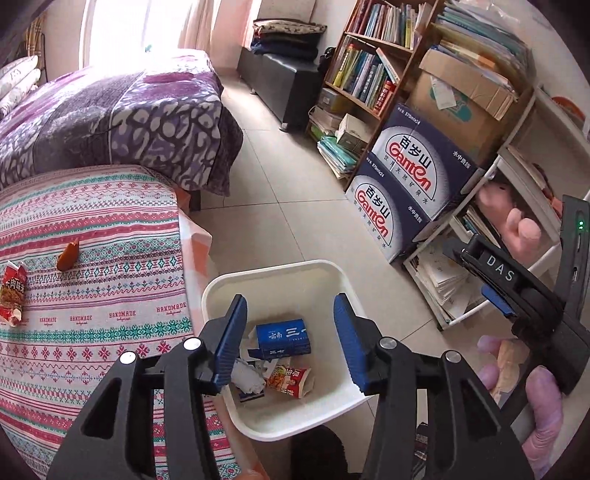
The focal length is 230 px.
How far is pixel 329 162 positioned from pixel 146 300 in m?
0.916

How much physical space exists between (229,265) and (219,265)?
2.7cm

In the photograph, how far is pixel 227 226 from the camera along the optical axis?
688 millimetres

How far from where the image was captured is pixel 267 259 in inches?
25.77

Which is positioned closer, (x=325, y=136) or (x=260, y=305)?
(x=260, y=305)

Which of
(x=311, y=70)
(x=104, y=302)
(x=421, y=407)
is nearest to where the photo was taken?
(x=104, y=302)

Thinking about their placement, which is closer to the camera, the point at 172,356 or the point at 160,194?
the point at 172,356

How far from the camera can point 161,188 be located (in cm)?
38.1

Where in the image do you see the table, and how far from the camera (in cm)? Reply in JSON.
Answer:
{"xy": [110, 295], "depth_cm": 22.5}

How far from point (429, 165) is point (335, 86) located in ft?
2.146

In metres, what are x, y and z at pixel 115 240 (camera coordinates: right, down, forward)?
(-0.264, -0.006, 0.267)

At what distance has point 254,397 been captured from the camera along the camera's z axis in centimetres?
40.3

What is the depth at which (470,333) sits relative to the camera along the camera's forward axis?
680 millimetres

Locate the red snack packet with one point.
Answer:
[12, 293]

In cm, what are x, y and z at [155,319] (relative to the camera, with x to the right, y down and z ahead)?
(-16.6, 9.1, 23.2)

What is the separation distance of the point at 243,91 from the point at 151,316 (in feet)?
6.174

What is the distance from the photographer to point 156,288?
256 millimetres

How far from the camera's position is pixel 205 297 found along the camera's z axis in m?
0.269

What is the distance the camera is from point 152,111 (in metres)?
0.382
